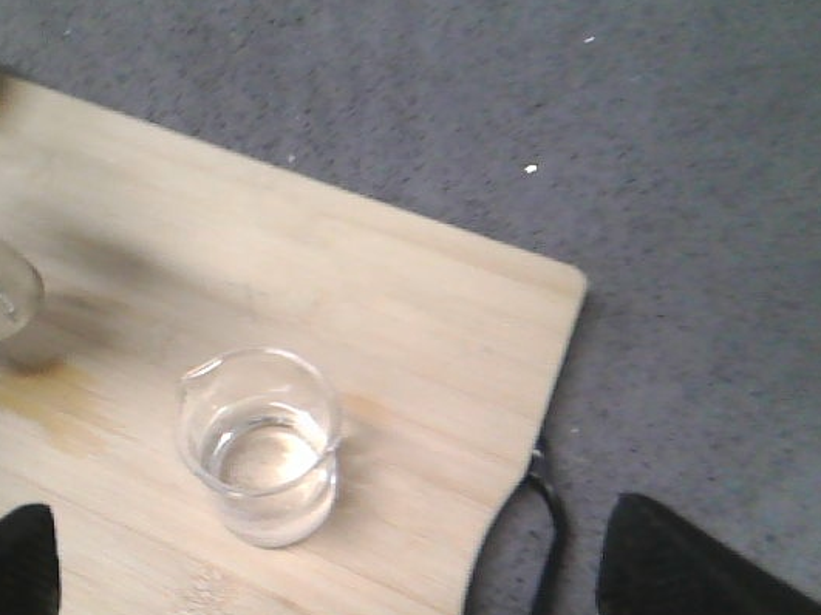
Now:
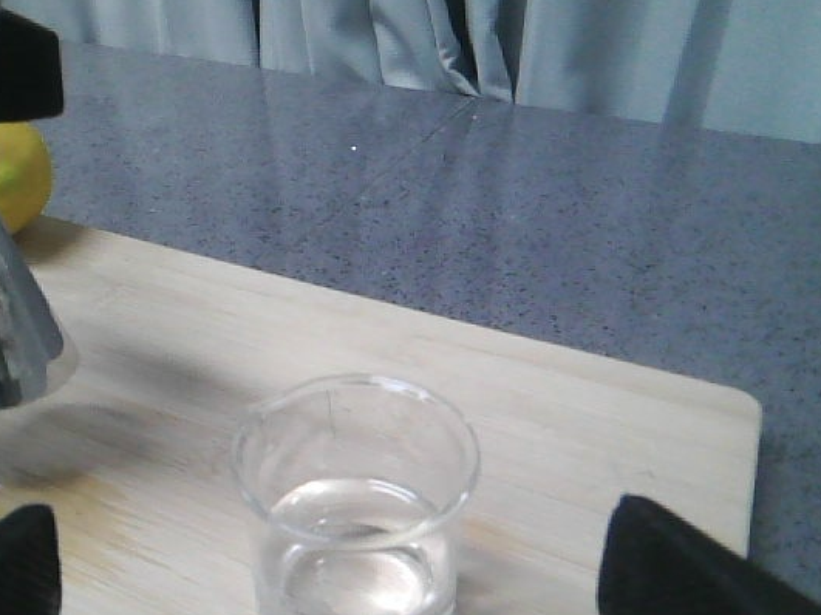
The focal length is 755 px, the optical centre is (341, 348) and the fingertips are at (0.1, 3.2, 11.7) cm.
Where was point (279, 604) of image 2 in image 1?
[216, 485]
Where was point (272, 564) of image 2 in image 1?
[209, 460]
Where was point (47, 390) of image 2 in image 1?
[23, 320]
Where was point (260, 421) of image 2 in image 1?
[191, 383]
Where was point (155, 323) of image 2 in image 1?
[94, 202]
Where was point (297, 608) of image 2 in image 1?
[229, 486]
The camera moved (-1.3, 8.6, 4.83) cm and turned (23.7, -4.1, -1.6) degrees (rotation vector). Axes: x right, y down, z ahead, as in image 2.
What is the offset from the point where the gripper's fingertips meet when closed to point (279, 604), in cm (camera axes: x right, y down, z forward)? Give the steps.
In image 1: (216, 485)
Lens distortion: small
With the camera's turn undone = (216, 485) rotated by (-23.7, 4.1, 1.6) degrees = (245, 849)
Disparity in y = 849 - 604 = 245 px
Pixels from centre = 849 - 348 = 501 px
Depth = (focal length * move down - pixels from centre * move ahead) / disparity = (755 * 8.6 - 501 * 4.83) / 245 = (6493 - 2419.83) / 245 = 4073.17 / 245 = 16.6 cm
Right of the camera = (x - centre x) * depth / focal length = (279 - 341) * 16.6 / 755 = -1.4 cm
Down from the camera = (y - centre y) * depth / focal length = (604 - 348) * 16.6 / 755 = 5.6 cm
From the fingertips = (right, down, depth) - fingertips = (-1.4, 5.6, 16.6) - (0.1, 3.2, 11.7) = (-1.5, 2.4, 4.9) cm
Between the fingers? no
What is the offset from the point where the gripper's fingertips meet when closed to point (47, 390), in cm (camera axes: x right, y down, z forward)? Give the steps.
In image 1: (23, 320)
Lens distortion: small
With the camera's turn undone = (23, 320) rotated by (-23.7, 4.1, 1.6) degrees = (62, 634)
Disparity in y = 634 - 390 = 244 px
Pixels from centre = 634 - 348 = 286 px
Depth = (focal length * move down - pixels from centre * move ahead) / disparity = (755 * 8.6 - 286 * 4.83) / 244 = (6493 - 1381.38) / 244 = 5111.62 / 244 = 20.9 cm
Right of the camera = (x - centre x) * depth / focal length = (47 - 341) * 20.9 / 755 = -8.1 cm
Down from the camera = (y - centre y) * depth / focal length = (390 - 348) * 20.9 / 755 = 1.2 cm
From the fingertips = (right, down, depth) - fingertips = (-8.1, 1.2, 20.9) - (0.1, 3.2, 11.7) = (-8.2, -2.0, 9.2) cm
Between the fingers? no
